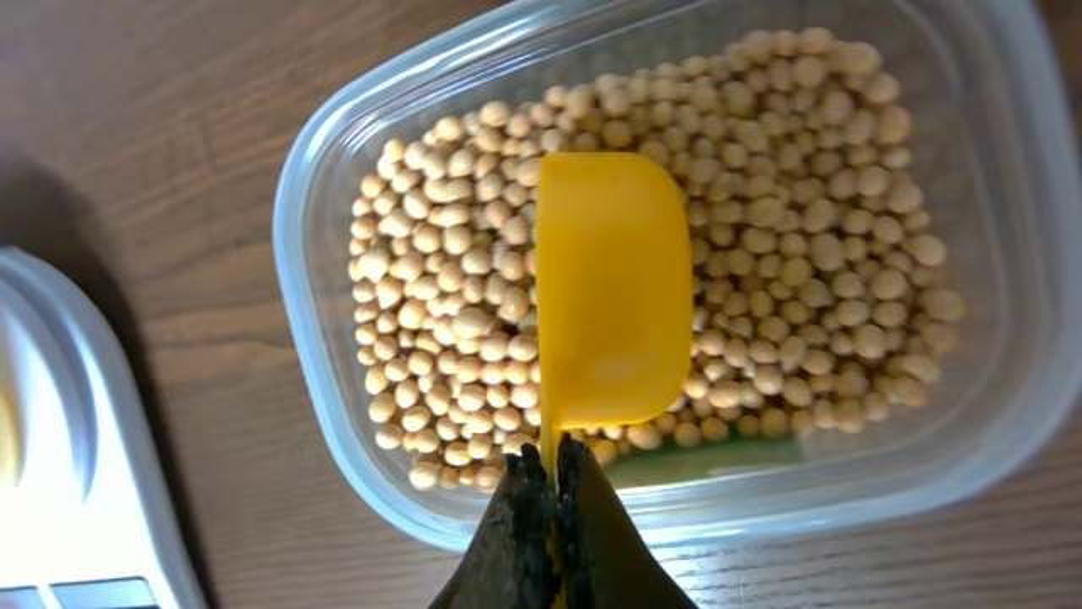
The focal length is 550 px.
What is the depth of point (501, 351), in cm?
14.0
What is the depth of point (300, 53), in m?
0.212
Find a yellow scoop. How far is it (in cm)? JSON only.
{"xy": [614, 247], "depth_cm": 10.4}
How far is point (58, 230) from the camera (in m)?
0.261
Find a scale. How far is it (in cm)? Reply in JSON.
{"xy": [92, 547], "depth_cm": 24.5}
